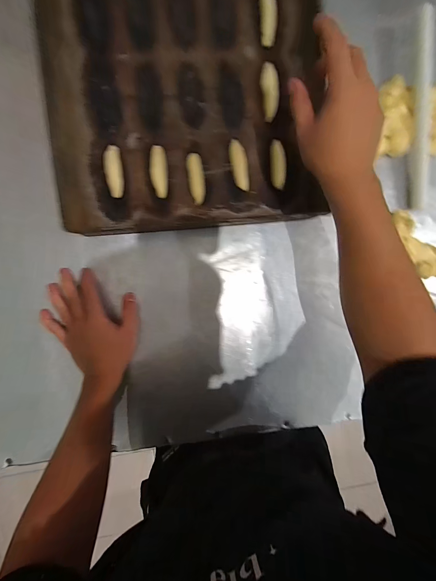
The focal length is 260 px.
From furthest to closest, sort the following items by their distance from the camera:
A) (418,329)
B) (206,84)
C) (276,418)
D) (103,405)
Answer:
(276,418), (206,84), (103,405), (418,329)

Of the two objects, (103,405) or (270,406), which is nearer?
(103,405)

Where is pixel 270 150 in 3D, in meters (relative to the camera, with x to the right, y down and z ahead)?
(0.080, -0.213, 0.400)

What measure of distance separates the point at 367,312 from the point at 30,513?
16.39 inches

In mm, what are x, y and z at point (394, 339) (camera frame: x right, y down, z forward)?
(179, 50, 268)

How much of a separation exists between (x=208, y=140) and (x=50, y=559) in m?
0.543

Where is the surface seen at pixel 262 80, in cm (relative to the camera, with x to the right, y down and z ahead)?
(6.6, -30.8, 38.6)

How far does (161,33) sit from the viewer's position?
0.381 metres

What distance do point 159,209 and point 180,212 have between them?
1.27 inches

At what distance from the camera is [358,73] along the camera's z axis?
24.1cm

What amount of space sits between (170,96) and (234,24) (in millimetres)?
136

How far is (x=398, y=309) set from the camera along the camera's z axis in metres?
0.263

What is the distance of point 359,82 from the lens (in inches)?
9.46

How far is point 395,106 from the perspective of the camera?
397 millimetres

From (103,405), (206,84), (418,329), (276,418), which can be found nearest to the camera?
(418,329)

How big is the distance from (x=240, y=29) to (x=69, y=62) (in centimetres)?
25.0

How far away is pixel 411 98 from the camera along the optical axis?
39.5cm

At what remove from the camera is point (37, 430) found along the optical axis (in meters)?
0.452

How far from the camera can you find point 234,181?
1.317ft

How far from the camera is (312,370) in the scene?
0.444 metres

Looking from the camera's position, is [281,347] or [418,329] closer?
[418,329]

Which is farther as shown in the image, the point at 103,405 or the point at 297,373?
the point at 297,373

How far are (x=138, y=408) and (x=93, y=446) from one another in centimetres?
8.7
